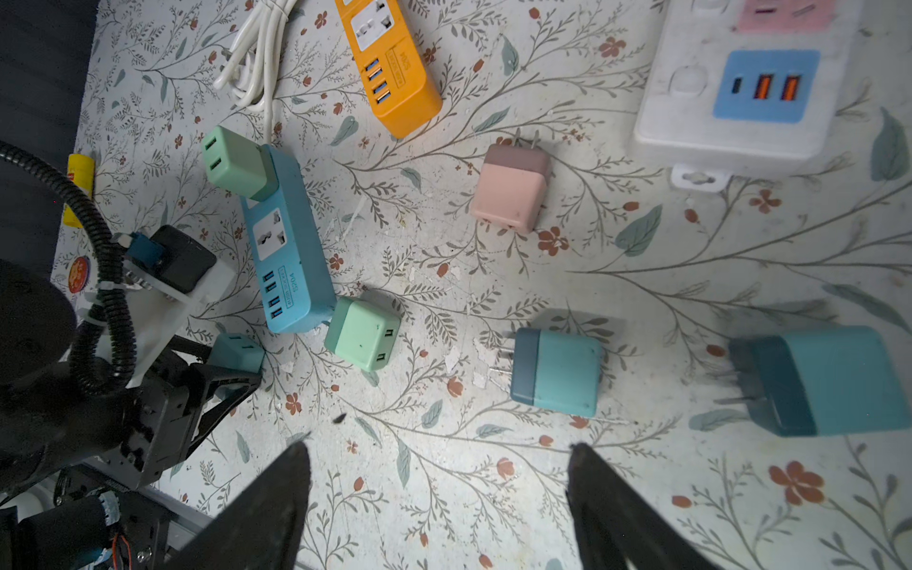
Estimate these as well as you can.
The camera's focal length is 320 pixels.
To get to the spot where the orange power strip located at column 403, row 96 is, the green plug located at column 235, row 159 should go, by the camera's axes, 12.9 cm to the right, 4.1 cm up and 0.7 cm back.
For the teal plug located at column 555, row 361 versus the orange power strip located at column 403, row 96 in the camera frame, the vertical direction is down.
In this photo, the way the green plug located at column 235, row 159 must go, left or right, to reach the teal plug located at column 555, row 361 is right.
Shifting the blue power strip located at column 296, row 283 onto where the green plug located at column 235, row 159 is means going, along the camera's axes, 4.0 cm to the left, 8.9 cm up and 1.3 cm back.
